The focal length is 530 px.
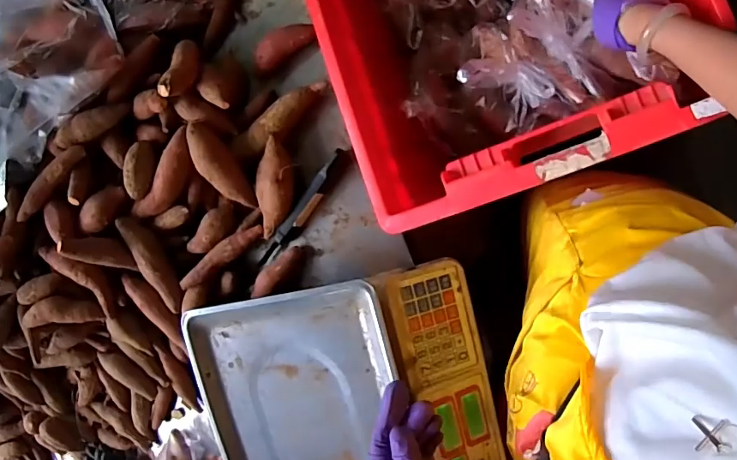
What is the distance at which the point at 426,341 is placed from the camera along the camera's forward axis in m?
0.573

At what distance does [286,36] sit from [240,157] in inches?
6.32

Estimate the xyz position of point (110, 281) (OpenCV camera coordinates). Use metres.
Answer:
(-0.362, 0.077, 0.675)

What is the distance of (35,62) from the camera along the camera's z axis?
1.751 ft

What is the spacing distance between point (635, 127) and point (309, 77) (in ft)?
1.293

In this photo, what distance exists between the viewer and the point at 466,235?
112.7 centimetres

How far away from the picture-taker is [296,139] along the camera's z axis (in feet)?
2.143

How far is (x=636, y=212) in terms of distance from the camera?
0.424 metres

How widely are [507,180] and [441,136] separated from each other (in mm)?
231

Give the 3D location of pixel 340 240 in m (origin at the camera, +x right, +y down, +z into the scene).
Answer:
(-0.035, 0.014, 0.656)

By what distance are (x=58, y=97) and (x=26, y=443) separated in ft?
2.477

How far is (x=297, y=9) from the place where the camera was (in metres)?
0.653

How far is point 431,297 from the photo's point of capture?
57.9 centimetres

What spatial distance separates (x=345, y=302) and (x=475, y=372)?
0.573ft

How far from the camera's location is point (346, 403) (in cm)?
57.2

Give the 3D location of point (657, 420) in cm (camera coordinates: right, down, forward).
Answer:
(11.8, 8.3, 18.7)

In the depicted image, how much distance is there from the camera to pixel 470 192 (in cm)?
53.5
